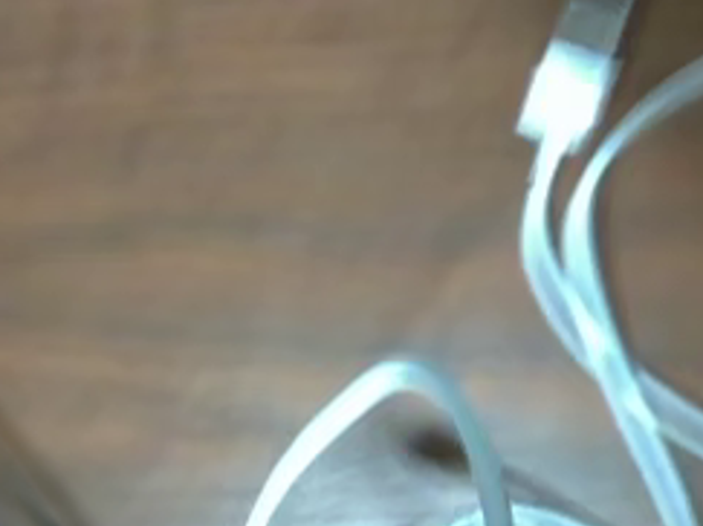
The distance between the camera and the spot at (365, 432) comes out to 20.5 cm.
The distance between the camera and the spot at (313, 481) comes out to 21.0 cm.
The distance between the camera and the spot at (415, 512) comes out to 20.4 cm.
